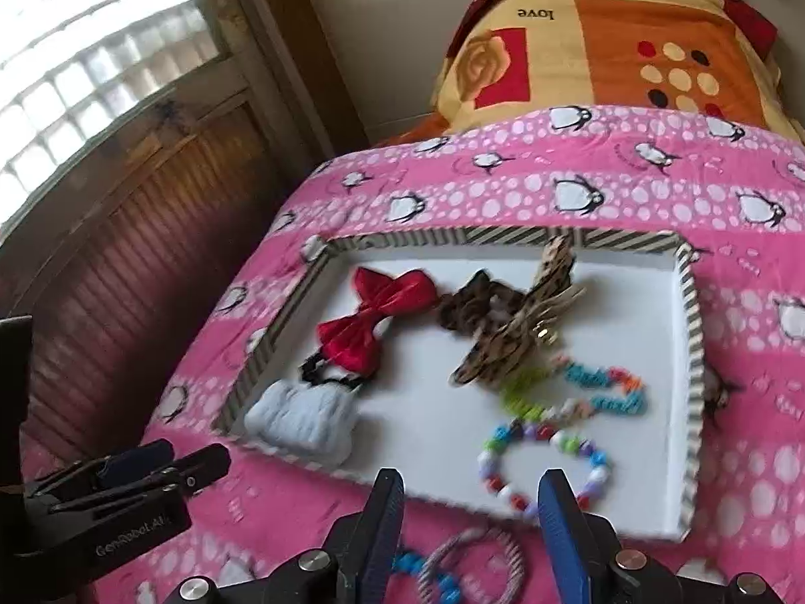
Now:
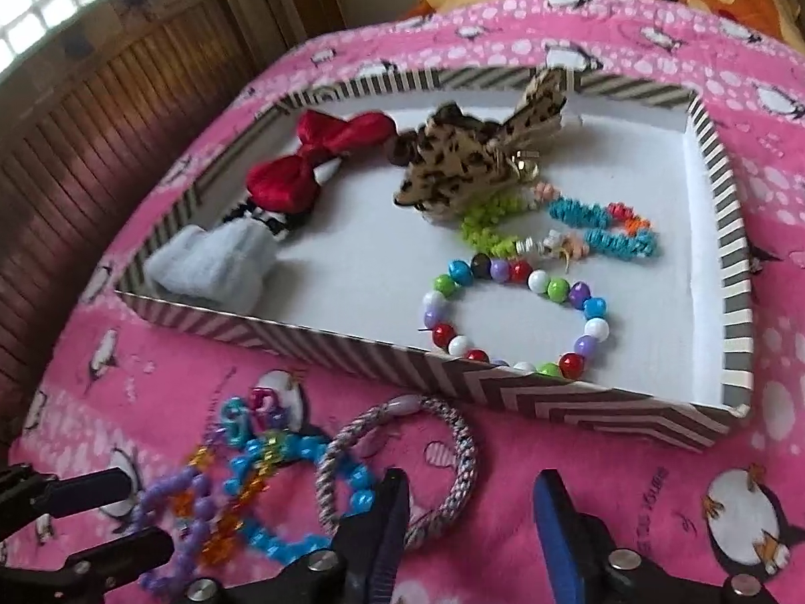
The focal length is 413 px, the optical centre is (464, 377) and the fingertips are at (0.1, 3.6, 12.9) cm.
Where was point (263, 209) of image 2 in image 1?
[338, 367]
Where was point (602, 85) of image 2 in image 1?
[603, 239]
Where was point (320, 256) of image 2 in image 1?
[391, 412]
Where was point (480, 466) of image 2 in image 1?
[525, 570]
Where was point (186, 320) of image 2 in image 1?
[287, 460]
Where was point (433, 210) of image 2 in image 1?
[479, 383]
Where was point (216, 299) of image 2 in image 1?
[318, 453]
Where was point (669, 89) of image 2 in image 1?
[659, 238]
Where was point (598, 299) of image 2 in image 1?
[600, 452]
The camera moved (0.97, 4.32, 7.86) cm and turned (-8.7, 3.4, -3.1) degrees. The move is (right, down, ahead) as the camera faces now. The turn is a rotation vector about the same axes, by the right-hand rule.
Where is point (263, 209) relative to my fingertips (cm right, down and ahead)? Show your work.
In image 1: (338, 367)
Lens distortion: too large to triangulate
Depth ≈ 21.4 cm
Right of the camera ≈ -12.2 cm
Down from the camera ≈ -10.1 cm
From the fingertips = (right, down, depth) - fingertips = (-12.2, -10.1, 21.4) - (0.1, 3.6, 12.9) = (-12.3, -13.7, 8.5) cm
Would the fingertips close on that exact spot? no
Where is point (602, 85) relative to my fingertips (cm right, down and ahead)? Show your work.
In image 1: (603, 239)
Lens distortion: too large to triangulate
Depth ≈ 20.9 cm
Right of the camera ≈ 9.0 cm
Down from the camera ≈ -19.0 cm
From the fingertips = (right, down, depth) - fingertips = (9.0, -19.0, 20.9) - (0.1, 3.6, 12.9) = (8.9, -22.6, 8.0) cm
Would the fingertips close on that exact spot? no
